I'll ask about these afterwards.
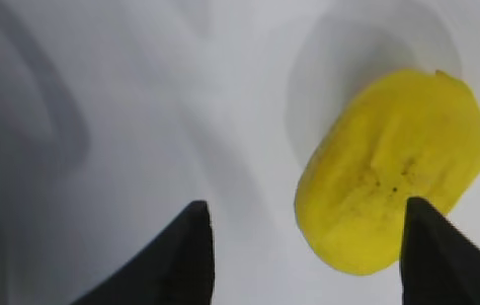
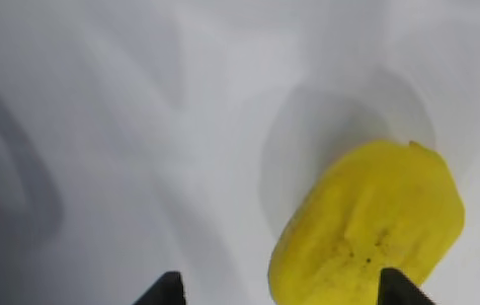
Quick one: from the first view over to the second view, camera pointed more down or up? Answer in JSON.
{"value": "up"}
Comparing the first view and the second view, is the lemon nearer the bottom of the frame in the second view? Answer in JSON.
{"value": "yes"}
